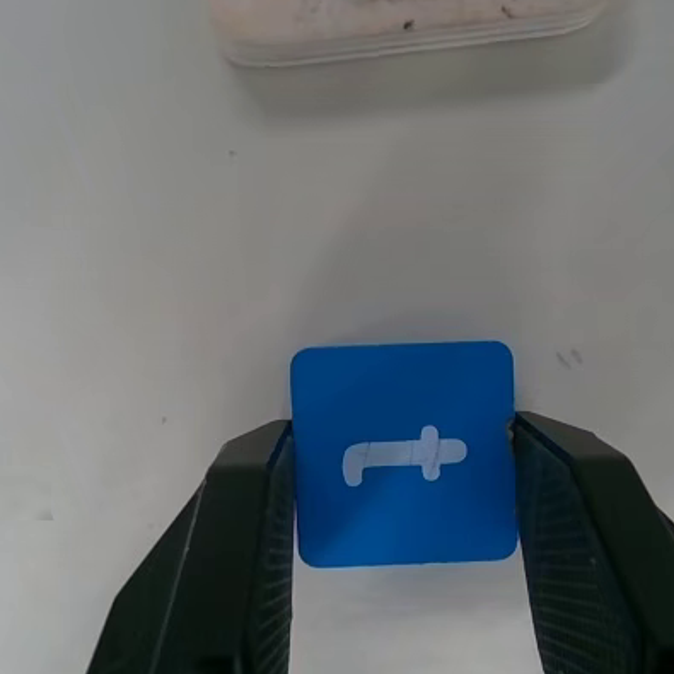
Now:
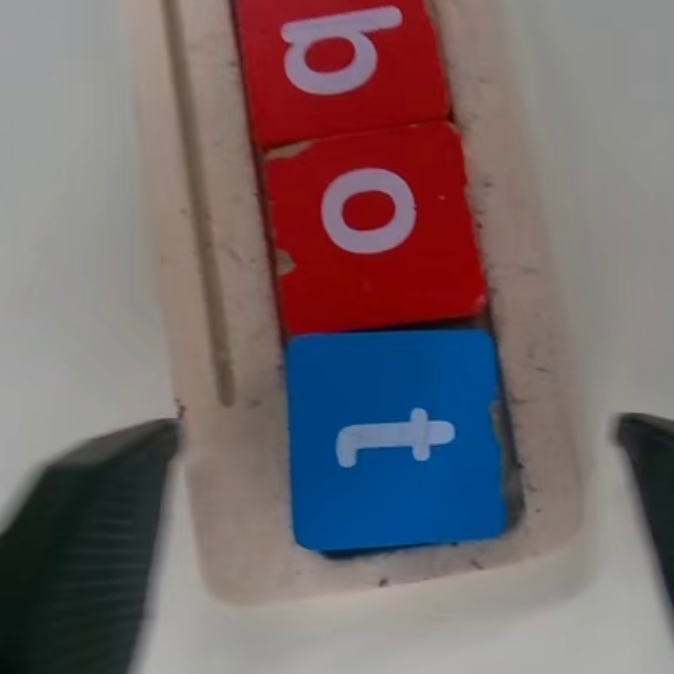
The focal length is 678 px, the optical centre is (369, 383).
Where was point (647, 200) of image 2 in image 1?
out of view
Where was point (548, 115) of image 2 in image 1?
out of view
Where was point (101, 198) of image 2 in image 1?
out of view
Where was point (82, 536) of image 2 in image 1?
on the gripper
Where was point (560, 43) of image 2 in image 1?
out of view
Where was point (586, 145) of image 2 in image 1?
out of view
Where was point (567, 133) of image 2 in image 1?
out of view
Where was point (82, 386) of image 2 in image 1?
out of view
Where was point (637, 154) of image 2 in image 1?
out of view
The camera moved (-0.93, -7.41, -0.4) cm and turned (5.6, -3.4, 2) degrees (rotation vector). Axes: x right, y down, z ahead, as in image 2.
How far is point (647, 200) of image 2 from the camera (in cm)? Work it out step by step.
Match in image 1: out of view, so can't triangulate
Estimated depth ≈ 10.9 cm
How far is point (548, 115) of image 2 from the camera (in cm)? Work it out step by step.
Match in image 1: out of view, so can't triangulate
Estimated depth ≈ 11.2 cm
